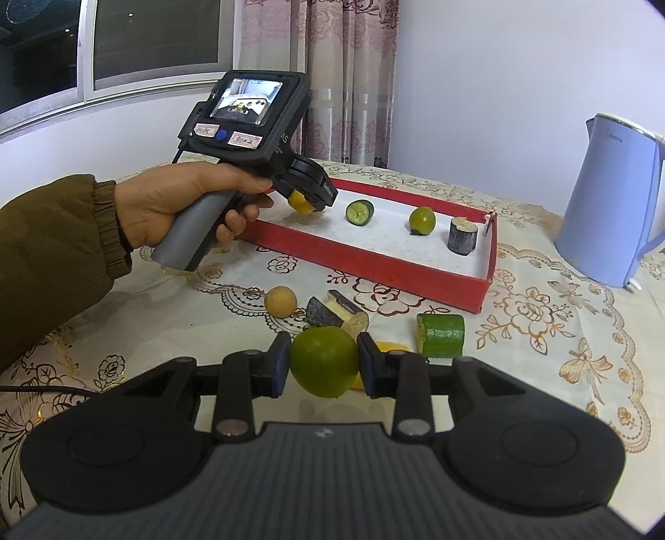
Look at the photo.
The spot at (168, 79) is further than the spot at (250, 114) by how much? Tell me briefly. 60.8cm behind.
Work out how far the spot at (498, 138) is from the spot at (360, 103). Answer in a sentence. It comes to 55.0cm.
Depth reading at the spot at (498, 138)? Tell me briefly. About 95.8cm.
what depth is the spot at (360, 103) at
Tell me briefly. Maybe 108.4cm.
